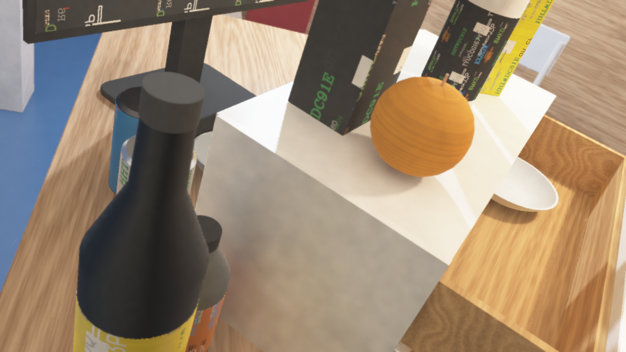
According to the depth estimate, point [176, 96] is 24.8 centimetres from the camera.
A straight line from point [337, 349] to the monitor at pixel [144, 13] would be 46.9 centimetres long.
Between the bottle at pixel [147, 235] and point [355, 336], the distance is 22.1 centimetres.
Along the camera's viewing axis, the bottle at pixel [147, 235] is 28.0 centimetres out.
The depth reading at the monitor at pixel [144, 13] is 65.1 centimetres.
